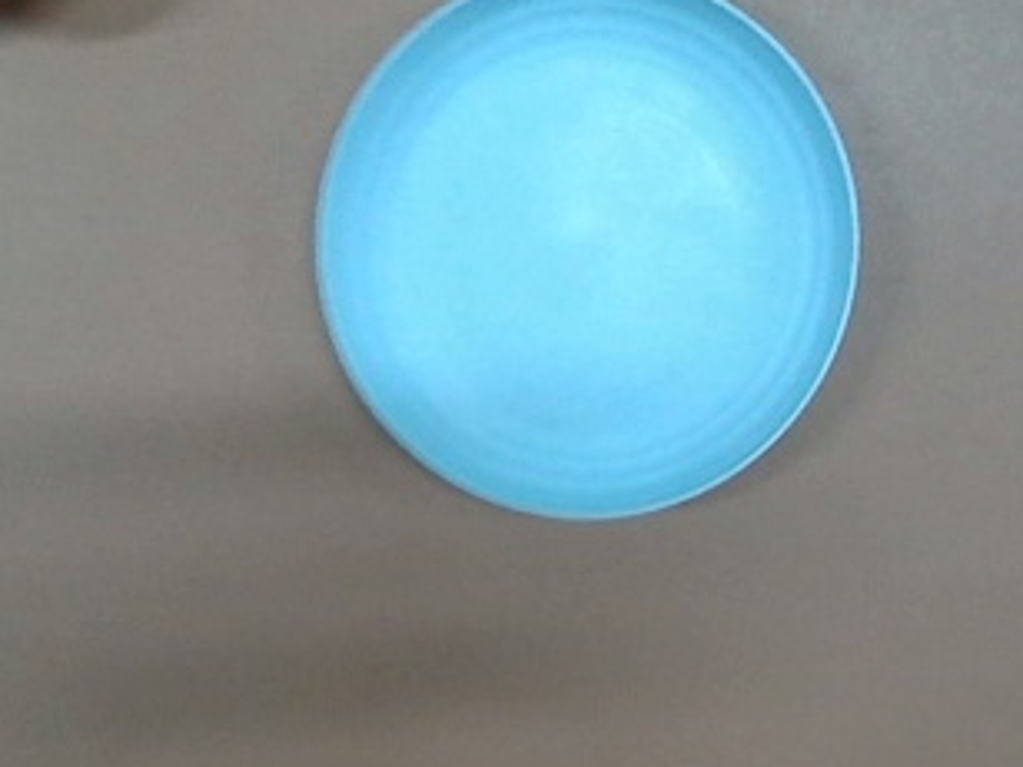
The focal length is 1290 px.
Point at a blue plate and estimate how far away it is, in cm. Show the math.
Location: (586, 237)
Endpoints: (317, 242), (858, 242)
Span in pixels = 858 - 317 = 541 px
True span ≈ 20.3 cm
Distance from the camera = focal length * true span / span in pixels = 1290 * 20.3 / 541 = 48.4 cm
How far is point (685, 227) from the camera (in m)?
0.484
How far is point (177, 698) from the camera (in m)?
0.548
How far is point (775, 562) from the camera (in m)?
0.517
